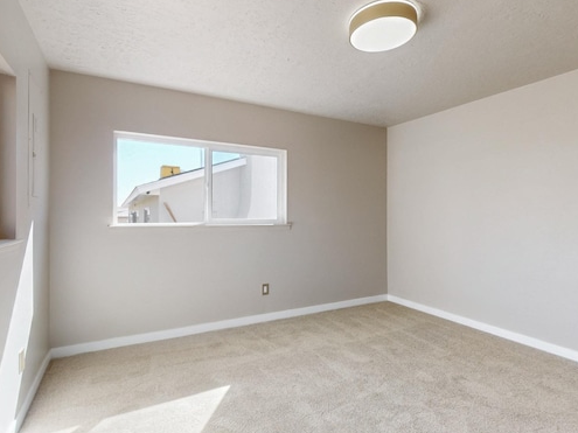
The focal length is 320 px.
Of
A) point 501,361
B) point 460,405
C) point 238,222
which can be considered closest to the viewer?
point 460,405

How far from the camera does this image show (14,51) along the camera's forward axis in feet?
5.24

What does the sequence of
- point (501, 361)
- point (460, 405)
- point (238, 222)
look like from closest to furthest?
1. point (460, 405)
2. point (501, 361)
3. point (238, 222)

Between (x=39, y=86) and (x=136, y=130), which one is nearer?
(x=39, y=86)

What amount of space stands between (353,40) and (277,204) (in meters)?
2.01

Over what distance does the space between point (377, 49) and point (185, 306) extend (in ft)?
8.79

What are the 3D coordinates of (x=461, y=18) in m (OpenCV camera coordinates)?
(1.03, -1.19, 1.95)

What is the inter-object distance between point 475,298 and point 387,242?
4.13 feet

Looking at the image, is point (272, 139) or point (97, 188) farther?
point (272, 139)

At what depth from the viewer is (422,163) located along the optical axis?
3.94 m

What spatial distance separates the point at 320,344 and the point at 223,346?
0.86 m

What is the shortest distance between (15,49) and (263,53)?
1.46 m

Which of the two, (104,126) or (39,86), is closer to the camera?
(39,86)

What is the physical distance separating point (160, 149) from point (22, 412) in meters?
2.17

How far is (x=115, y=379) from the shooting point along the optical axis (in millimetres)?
2217

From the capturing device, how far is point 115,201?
9.08ft

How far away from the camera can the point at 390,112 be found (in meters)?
3.72

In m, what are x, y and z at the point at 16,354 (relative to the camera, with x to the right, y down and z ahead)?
(-1.43, 0.72, 1.64)

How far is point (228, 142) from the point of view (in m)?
3.27

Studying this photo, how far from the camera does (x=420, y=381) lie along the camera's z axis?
7.54ft

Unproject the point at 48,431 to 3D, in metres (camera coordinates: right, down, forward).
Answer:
(-1.29, 1.15, 1.68)

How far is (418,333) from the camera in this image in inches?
126

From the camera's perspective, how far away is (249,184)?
11.7 feet
